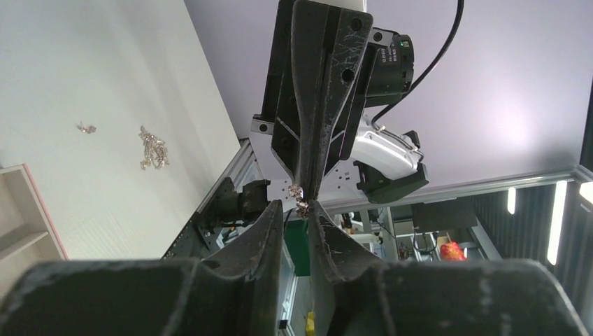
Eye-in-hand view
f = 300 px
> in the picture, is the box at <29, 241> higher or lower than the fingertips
Lower.
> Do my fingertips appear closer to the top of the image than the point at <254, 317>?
Yep.
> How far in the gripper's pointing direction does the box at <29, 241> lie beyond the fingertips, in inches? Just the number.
2.1
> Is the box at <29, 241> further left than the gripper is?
Yep.
